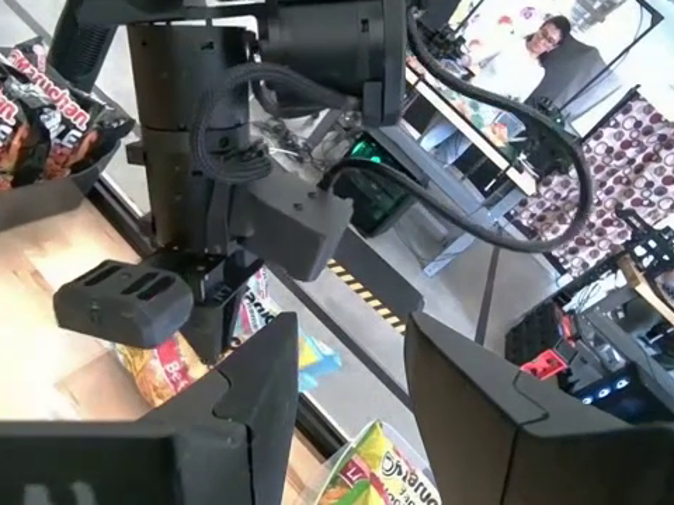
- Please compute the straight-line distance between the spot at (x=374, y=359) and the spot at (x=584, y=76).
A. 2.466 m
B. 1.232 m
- A
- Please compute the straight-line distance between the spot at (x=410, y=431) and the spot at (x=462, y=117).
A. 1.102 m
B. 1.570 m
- B
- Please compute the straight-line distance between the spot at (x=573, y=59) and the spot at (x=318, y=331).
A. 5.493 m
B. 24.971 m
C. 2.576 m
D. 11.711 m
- C
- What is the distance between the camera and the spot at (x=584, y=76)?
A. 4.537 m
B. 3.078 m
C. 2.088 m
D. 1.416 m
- B
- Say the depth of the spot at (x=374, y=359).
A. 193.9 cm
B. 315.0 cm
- A
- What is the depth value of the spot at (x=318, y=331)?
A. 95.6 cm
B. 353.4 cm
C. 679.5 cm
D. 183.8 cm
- D
